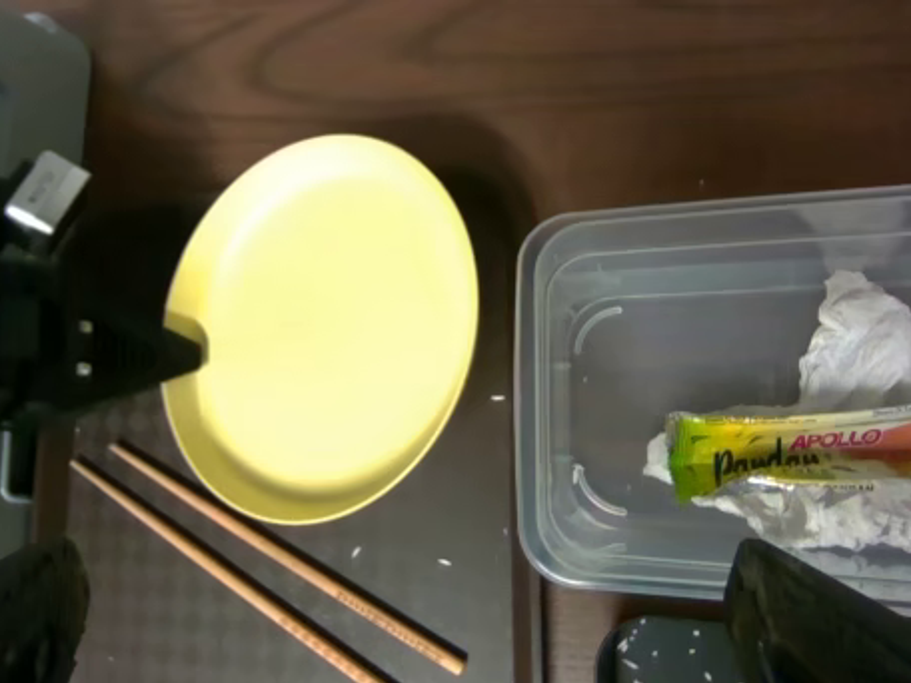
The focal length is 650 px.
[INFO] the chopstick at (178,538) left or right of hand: left
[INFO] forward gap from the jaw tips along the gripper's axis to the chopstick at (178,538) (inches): 8.8
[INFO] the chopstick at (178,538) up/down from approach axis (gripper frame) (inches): 7.0 down
